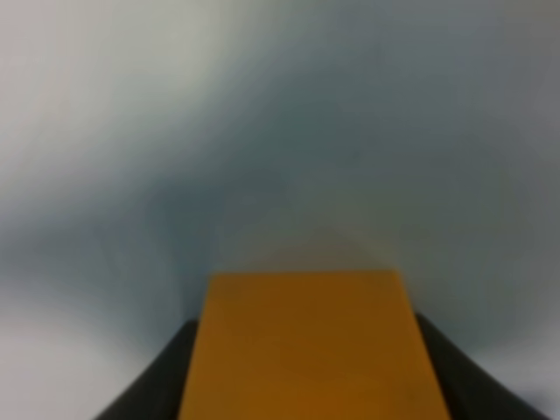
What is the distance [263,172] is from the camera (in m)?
0.10

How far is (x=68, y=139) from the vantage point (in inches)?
3.90

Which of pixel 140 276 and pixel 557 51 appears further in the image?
pixel 140 276

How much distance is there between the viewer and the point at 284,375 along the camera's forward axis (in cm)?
9.2

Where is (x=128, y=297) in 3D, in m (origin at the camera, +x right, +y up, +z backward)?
(-0.032, -0.018, -0.115)

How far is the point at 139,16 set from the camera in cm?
8.9

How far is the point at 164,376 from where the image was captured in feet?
0.33

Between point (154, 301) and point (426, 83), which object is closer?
point (426, 83)

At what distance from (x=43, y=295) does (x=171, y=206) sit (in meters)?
0.04

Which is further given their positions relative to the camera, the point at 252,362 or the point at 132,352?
the point at 132,352

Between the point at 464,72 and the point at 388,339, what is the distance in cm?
4.9

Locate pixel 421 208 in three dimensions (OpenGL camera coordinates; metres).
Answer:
(0.028, 0.001, -0.103)

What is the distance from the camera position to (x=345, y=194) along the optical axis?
4.01 inches

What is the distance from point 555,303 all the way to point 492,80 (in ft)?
0.17

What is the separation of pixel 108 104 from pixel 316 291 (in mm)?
53

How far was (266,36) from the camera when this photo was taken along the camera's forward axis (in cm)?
8.9

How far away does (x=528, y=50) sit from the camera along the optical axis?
0.09 metres

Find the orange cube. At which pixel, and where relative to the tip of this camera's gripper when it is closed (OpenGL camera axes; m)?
[306, 350], offset (0.001, 0.006, 0.024)
